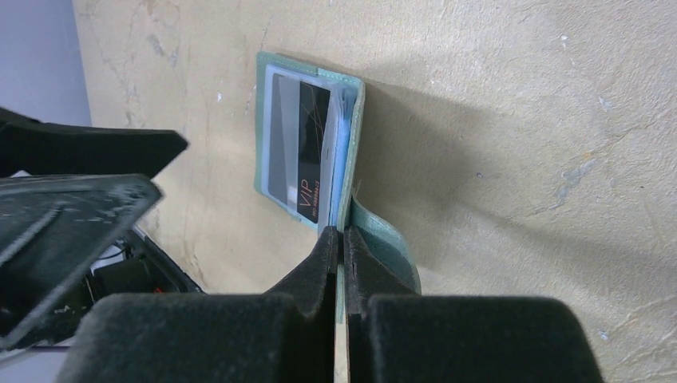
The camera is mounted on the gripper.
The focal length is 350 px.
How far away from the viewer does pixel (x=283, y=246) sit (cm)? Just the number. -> 27.2
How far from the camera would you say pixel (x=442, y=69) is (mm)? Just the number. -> 158
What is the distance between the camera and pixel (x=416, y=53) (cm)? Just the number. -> 16.4
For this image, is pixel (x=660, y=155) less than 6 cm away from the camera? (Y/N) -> N
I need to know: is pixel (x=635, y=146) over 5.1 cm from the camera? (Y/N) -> Y
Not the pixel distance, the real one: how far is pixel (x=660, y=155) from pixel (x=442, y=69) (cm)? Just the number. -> 8.7
